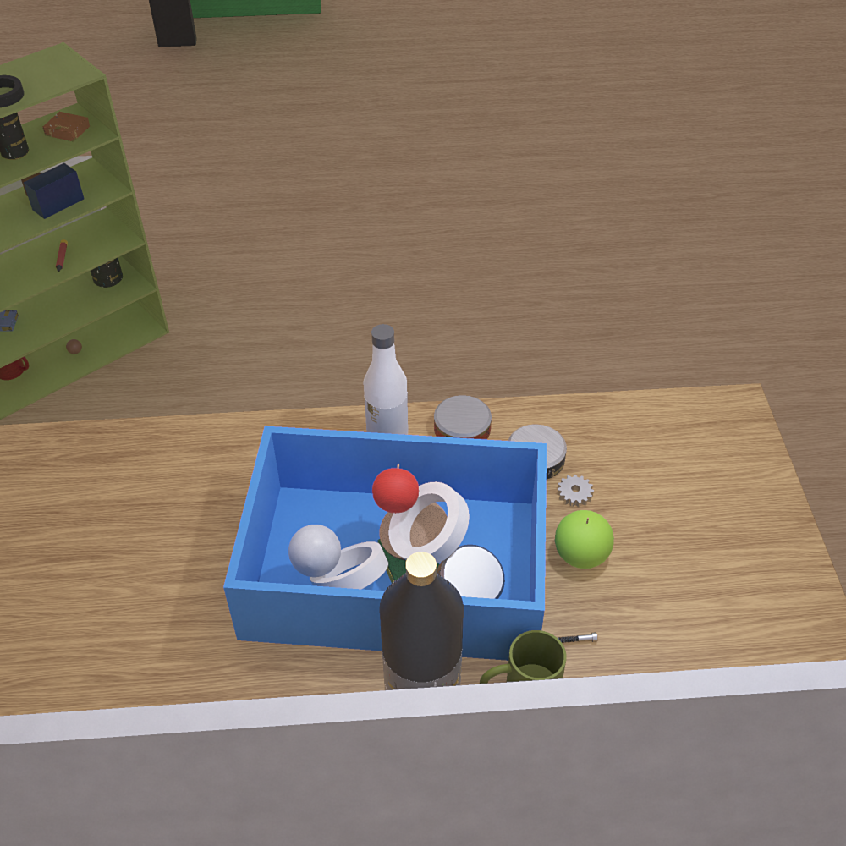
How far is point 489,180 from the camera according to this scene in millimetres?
3586

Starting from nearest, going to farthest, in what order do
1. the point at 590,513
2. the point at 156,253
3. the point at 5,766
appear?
the point at 5,766 → the point at 590,513 → the point at 156,253

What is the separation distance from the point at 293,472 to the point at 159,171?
8.062 feet

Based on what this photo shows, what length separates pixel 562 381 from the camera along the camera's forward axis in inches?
115.66

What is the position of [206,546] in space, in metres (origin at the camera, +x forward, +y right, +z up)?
(1.444, -0.296, -0.168)

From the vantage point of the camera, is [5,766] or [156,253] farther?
[156,253]

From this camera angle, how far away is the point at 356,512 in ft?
4.85

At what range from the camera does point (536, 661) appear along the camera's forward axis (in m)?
1.31

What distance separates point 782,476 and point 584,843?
801 millimetres

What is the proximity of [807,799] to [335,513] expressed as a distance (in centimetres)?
79.0

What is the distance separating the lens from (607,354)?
118.49 inches

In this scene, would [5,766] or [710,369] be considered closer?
[5,766]

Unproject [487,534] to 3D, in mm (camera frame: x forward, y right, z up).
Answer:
(1451, 89, -153)

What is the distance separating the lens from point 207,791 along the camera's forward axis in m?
0.75

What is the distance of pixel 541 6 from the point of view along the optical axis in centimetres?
442.7

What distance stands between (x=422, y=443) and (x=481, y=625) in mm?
268

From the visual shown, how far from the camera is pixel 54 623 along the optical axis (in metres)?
1.36
